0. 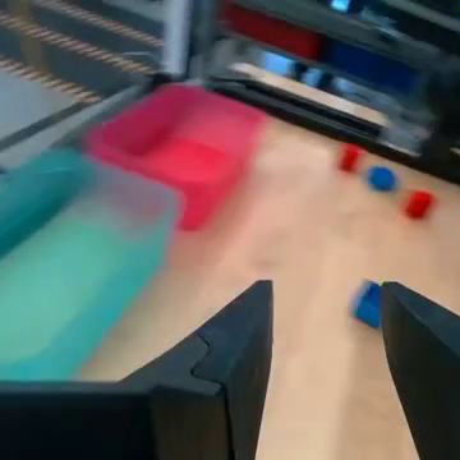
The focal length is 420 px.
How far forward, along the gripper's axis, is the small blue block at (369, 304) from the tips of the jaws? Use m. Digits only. 0.229
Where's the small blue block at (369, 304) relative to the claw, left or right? right
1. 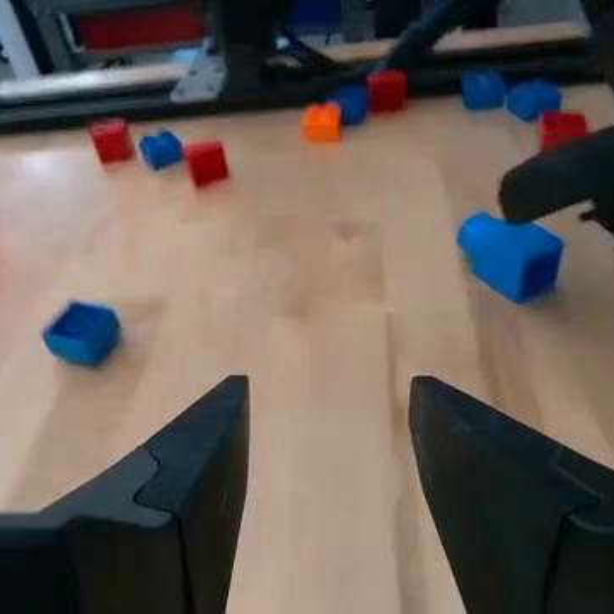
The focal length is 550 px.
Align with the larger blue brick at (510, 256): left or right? right
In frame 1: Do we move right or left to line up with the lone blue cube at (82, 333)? left
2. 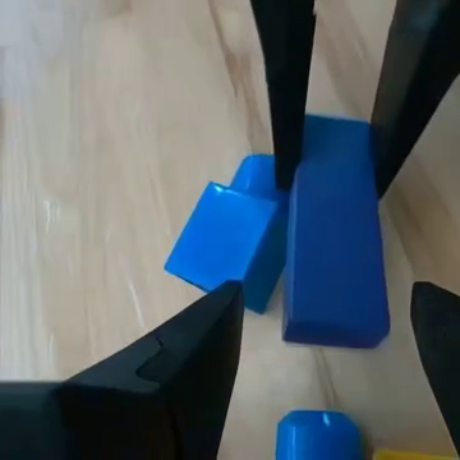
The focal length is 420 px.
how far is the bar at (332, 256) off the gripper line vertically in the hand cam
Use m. 0.013 up
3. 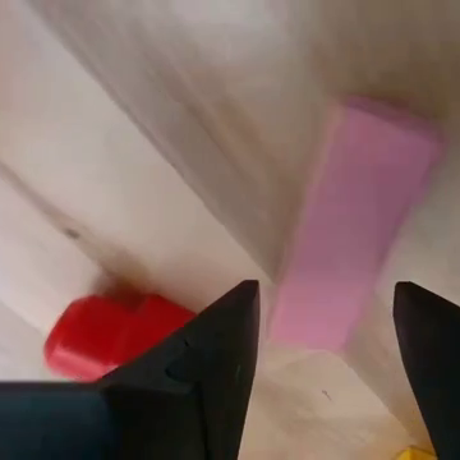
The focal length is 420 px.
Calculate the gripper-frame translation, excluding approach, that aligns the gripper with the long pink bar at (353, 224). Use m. 0.007 to the right and 0.020 up
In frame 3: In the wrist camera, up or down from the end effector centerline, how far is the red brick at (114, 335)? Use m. 0.019 down
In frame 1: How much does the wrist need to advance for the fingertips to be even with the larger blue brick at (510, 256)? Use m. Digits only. 0.201
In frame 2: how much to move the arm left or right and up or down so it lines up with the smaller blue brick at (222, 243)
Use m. 0.034 to the left and 0.001 up
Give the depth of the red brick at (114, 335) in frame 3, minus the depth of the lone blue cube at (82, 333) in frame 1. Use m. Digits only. -0.192
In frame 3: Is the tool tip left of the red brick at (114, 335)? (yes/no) no
